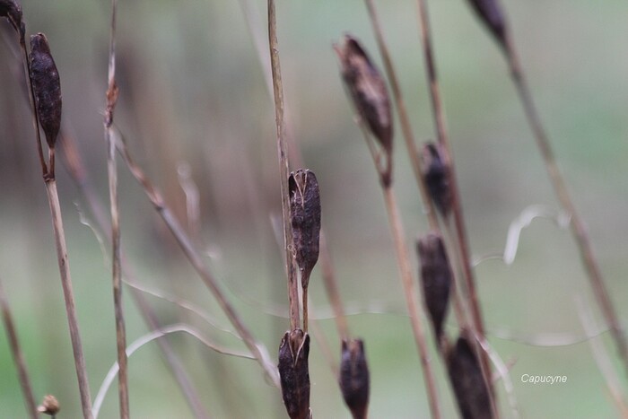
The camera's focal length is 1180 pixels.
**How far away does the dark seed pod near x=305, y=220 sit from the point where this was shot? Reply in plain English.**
The depth is 12.2in.

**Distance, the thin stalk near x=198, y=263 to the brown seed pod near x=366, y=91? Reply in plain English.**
It's about 3.3in.

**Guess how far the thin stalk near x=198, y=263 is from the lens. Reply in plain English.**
The thin stalk near x=198, y=263 sits about 15.7in away.

